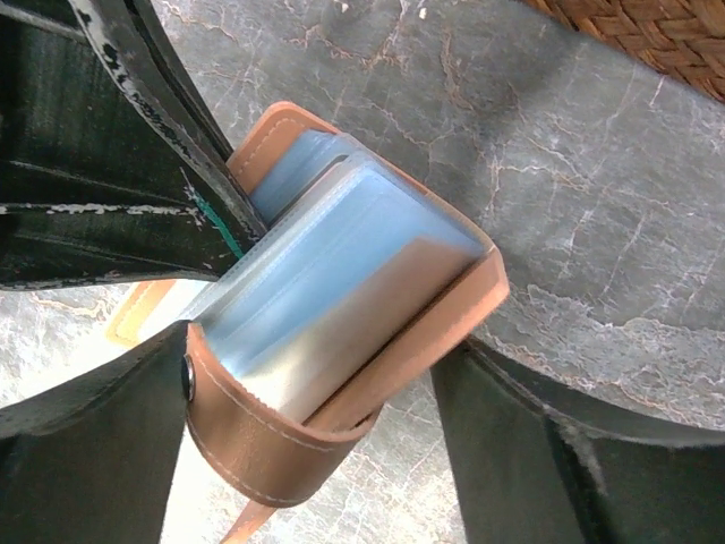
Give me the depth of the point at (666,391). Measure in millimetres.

158 mm.

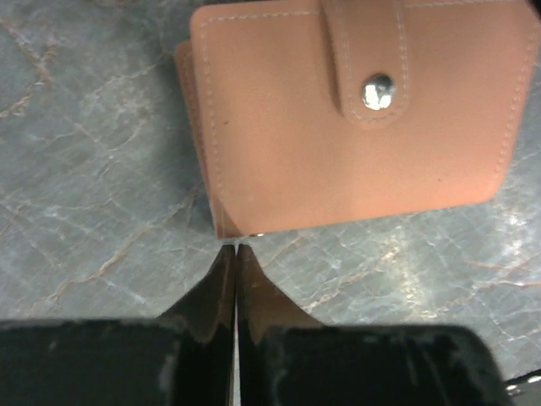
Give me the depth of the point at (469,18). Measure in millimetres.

108 mm.

